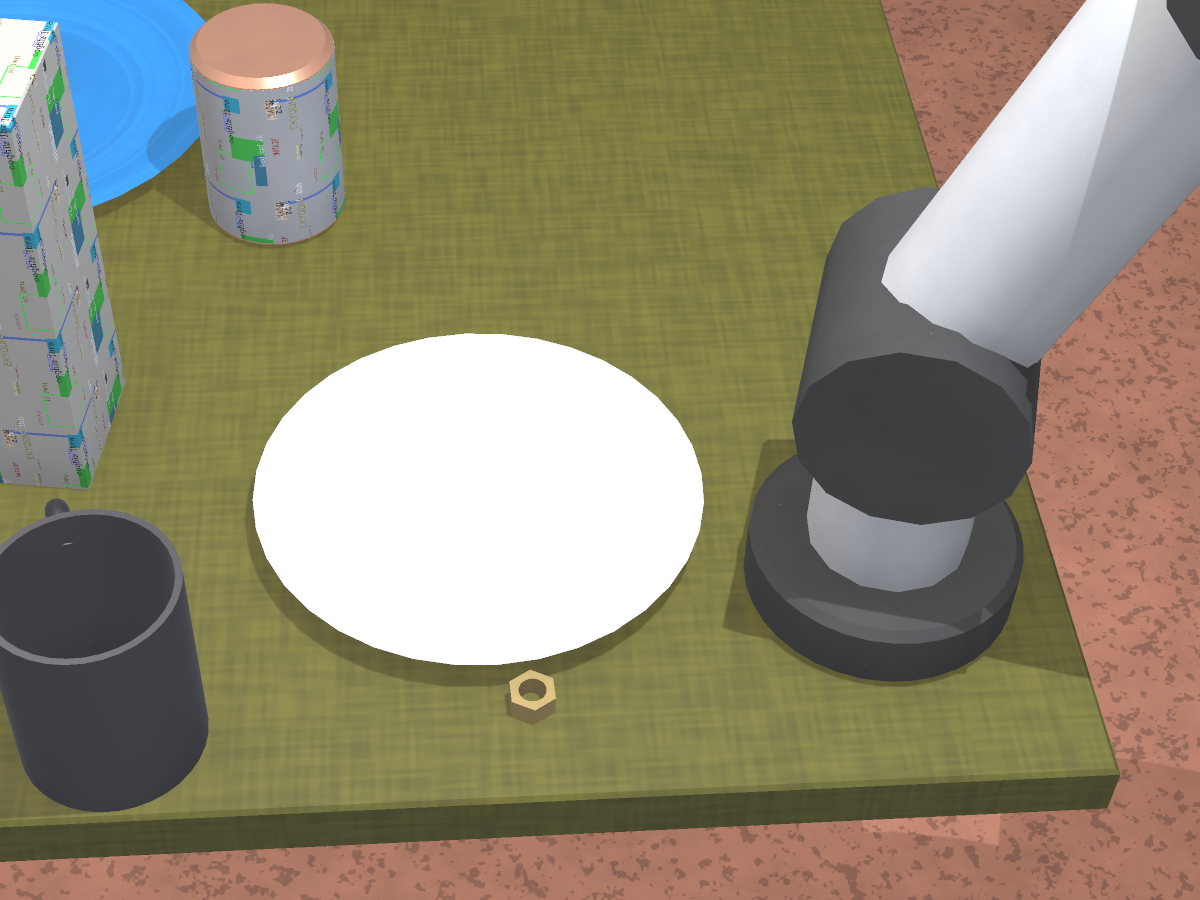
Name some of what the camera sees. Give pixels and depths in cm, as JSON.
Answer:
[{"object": "nut", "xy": [532, 686], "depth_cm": 88.4}, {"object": "plate", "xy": [478, 499], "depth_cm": 96.0}]

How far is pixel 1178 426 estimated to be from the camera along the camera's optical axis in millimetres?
1886

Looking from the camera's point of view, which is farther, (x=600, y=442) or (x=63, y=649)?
(x=600, y=442)

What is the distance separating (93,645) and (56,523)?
3.20 inches

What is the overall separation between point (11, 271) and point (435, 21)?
448mm

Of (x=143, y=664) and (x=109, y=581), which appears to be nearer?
(x=143, y=664)

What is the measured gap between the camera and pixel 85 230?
92.1cm

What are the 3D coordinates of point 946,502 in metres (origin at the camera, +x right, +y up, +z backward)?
(0.141, -0.021, -0.821)

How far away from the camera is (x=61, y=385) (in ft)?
2.984

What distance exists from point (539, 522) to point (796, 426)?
0.185 m

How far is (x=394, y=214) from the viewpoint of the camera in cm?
111.0

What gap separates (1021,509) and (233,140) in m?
0.440

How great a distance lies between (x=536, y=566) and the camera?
3.060 ft

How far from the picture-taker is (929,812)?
34.68 inches

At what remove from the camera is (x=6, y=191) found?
82.9cm

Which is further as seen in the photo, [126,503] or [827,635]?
[126,503]

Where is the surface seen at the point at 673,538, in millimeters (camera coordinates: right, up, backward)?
(34, -41, -934)

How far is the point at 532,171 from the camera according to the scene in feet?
3.744
